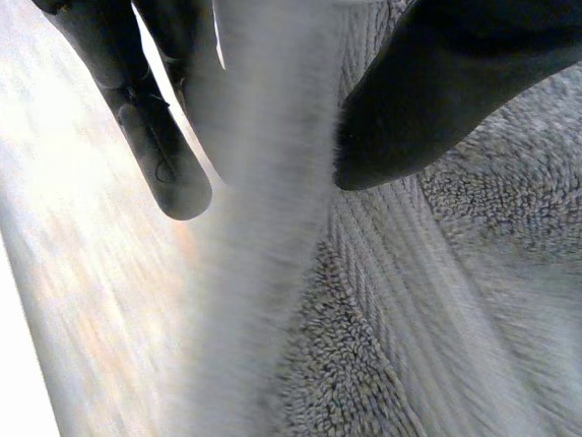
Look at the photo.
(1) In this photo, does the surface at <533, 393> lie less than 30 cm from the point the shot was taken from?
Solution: No
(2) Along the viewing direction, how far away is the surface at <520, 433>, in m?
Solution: 0.459 m
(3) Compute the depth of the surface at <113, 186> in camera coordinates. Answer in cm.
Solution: 56.7 cm
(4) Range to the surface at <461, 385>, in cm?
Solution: 47.6 cm
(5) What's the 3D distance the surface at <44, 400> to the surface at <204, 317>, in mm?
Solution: 208 mm
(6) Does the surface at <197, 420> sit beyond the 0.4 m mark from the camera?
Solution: Yes
